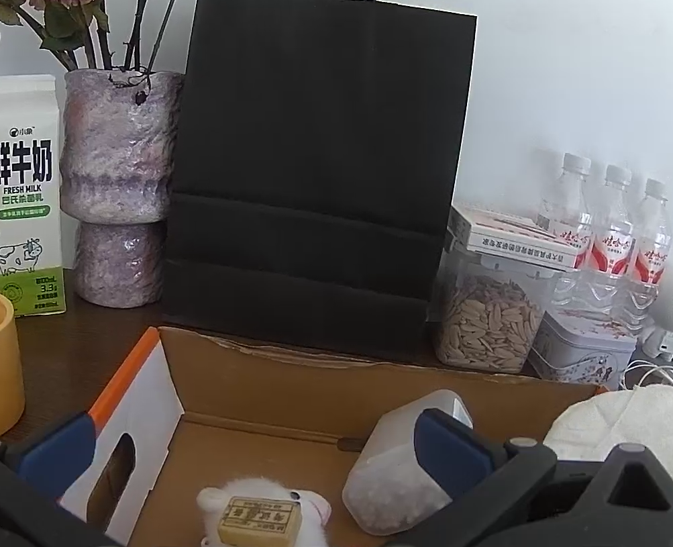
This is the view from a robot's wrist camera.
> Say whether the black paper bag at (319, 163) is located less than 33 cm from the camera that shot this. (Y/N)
N
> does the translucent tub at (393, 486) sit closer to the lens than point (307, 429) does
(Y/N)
Y
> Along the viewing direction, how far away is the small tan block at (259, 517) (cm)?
around 18.8 cm
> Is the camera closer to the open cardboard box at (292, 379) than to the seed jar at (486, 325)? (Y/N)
Y
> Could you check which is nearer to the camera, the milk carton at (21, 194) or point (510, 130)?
the milk carton at (21, 194)
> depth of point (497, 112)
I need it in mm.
around 521 mm
